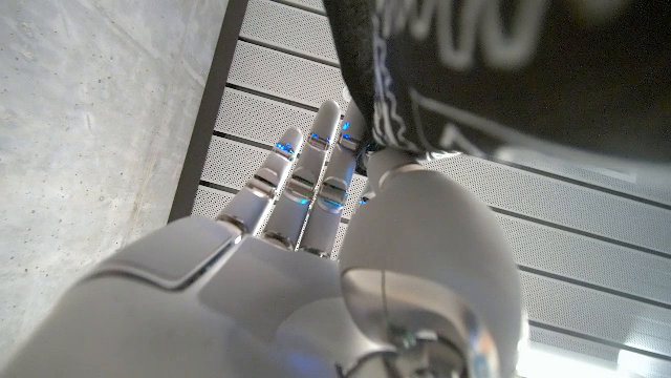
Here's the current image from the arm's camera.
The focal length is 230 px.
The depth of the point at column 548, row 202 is 40.9 in.
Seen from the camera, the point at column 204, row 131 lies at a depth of 38.2 in.
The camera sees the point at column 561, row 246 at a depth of 40.7 in.
